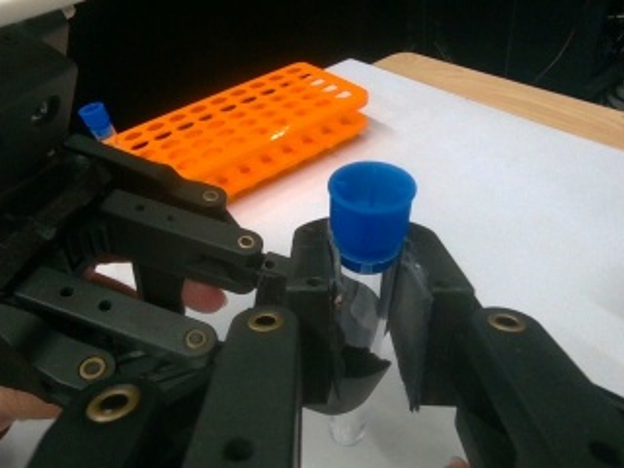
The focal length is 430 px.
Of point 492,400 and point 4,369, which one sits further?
point 4,369

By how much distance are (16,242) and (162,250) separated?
0.037 metres

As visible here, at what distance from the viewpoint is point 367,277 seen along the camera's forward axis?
7.5cm

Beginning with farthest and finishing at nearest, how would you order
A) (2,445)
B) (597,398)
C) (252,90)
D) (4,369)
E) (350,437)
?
(252,90) > (2,445) > (350,437) > (4,369) > (597,398)

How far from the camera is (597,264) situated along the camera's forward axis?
263 millimetres

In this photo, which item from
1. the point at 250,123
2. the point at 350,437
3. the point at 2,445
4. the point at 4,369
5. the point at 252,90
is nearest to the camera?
the point at 4,369

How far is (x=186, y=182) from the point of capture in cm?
14.1

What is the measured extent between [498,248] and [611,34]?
5.134 feet

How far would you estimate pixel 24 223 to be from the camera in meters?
0.113

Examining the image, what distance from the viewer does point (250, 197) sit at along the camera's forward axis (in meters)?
0.377

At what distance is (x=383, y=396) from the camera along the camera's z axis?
0.224 m

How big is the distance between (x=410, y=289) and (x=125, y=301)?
0.072 m

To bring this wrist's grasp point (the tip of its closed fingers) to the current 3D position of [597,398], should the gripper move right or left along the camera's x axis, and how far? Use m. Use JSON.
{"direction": "right", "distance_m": 0.025}

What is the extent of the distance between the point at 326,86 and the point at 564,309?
0.288 metres

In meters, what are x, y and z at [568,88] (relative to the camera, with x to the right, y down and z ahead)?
(0.857, -0.485, 1.391)

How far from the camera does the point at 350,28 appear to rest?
135.0 cm

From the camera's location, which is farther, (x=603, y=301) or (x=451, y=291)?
(x=603, y=301)

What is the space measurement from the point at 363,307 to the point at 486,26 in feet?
5.067

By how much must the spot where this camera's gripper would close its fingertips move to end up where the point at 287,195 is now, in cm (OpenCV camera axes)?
(-3.2, -4.0, 25.9)

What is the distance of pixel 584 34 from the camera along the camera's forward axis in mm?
1272

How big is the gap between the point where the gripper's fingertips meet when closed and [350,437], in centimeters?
13.4

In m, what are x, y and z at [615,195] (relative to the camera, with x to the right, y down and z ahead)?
(0.222, -0.028, 0.304)

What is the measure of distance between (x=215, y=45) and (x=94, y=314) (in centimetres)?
102.9

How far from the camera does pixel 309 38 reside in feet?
4.061

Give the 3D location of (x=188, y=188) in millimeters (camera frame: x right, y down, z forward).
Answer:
(-41, -15, 140)

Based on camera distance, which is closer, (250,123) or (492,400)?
(492,400)

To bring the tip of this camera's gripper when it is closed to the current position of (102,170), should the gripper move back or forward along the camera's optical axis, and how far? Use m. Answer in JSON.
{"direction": "forward", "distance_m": 0.022}
